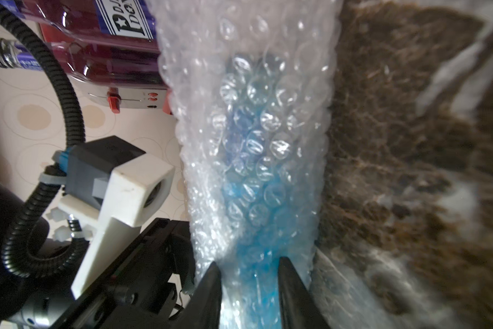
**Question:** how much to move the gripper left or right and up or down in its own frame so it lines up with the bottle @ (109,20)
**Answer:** Left 5.4 inches and up 4.8 inches

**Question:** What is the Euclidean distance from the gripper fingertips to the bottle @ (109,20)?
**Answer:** 9.4 inches

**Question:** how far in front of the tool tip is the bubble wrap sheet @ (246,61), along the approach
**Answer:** 0.3 inches

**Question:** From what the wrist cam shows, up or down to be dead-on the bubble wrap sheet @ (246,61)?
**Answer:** Up

